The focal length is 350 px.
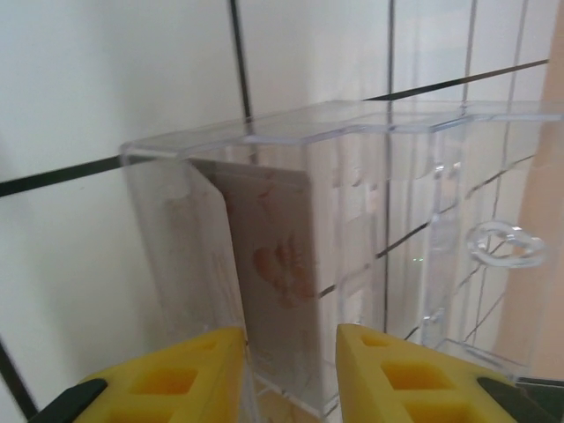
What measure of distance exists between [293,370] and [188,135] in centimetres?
9.0

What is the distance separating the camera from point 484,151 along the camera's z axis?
30.5 centimetres

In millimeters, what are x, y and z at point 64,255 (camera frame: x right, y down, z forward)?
(-67, 12, 106)

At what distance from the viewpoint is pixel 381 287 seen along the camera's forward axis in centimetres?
24.3

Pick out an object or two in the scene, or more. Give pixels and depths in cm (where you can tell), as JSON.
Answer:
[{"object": "clear tray", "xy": [414, 221]}, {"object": "tan card", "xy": [275, 274], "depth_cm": 11.0}]

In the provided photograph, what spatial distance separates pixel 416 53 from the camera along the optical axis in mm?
205

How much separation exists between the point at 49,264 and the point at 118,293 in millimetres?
24

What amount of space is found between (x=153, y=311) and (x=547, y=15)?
0.43m

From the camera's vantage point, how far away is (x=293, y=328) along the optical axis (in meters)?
0.12

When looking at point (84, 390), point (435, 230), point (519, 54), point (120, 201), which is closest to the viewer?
point (84, 390)

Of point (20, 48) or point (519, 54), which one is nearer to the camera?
point (20, 48)

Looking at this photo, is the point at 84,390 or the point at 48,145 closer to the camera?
the point at 84,390

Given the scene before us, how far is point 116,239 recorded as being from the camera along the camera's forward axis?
0.379 ft

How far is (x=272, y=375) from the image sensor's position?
131mm

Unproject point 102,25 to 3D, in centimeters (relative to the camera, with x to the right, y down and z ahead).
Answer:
(-5.1, -5.4, 9.9)

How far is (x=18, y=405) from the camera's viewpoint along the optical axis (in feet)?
0.35

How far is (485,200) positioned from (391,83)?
0.21 meters

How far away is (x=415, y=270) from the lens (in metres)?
0.27
